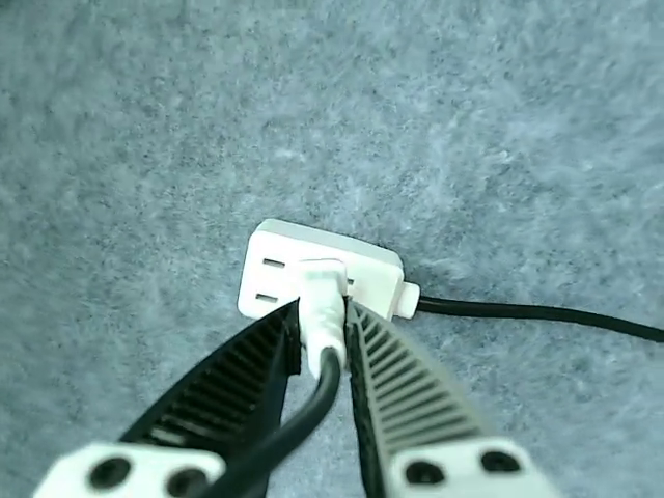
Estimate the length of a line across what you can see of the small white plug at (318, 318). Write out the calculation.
Physical span ~ 1.2 cm
Edges: (299, 319), (344, 317)
Span in pixels = sqrt((344 - 299)**2 + (319 - 317)**2) = 45 px
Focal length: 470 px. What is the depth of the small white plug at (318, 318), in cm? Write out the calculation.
Distance from the camera = focal length * physical span / span in pixels = 470 * 1.2 / 45 = 12.5 cm
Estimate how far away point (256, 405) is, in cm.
9.3
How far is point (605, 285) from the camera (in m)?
0.154
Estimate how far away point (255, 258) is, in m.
0.147
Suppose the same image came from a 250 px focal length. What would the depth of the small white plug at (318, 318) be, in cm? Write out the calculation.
Distance from the camera = focal length * physical span / span in pixels = 250 * 1.2 / 45 = 6.7 cm
